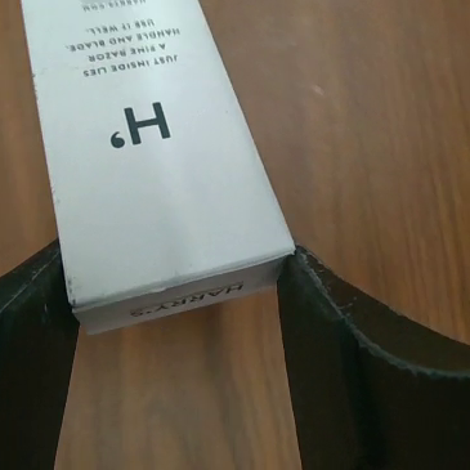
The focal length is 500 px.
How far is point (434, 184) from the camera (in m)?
0.221
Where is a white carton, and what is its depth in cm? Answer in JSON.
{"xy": [171, 223], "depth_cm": 12.7}
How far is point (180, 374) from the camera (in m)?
0.214
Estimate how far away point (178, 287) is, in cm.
12.2
